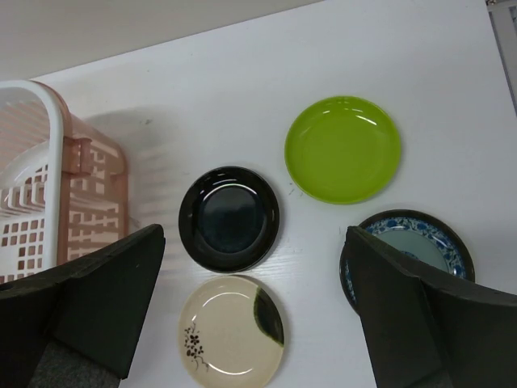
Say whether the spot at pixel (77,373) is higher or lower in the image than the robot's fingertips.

The spot at pixel (77,373) is lower in the image.

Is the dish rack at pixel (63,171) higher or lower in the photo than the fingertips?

The dish rack at pixel (63,171) is higher in the photo.

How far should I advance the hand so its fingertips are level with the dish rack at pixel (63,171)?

The dish rack is 16.0cm ahead.

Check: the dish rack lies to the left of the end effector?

Yes.

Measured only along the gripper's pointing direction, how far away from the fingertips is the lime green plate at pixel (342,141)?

25.3cm more.

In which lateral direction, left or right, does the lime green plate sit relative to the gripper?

Right, judging by the image.

